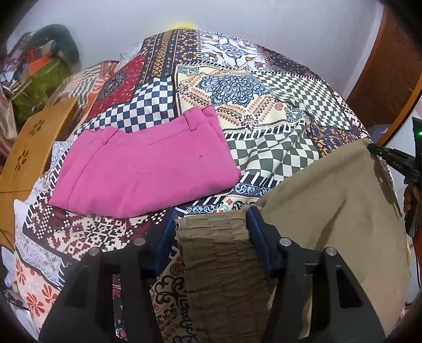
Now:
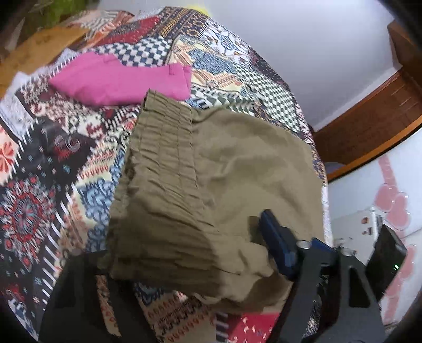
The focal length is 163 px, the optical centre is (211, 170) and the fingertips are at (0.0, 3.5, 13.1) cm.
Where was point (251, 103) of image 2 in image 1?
[304, 128]
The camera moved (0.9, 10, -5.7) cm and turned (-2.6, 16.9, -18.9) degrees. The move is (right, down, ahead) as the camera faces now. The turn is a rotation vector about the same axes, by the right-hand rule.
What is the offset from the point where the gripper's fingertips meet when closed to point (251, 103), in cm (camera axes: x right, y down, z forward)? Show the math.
Same point in image 1: (304, 128)
Lens distortion: too large to triangulate
Depth ≈ 30.6 cm
Right of the camera ≈ 8.0 cm
Down from the camera ≈ -13.6 cm
Offset = (right, down, depth) − fingertips = (8.0, -13.6, 30.6) − (0.0, 3.5, 13.1) = (8.0, -17.1, 17.5) cm
Would closing now pinch that exact spot? no
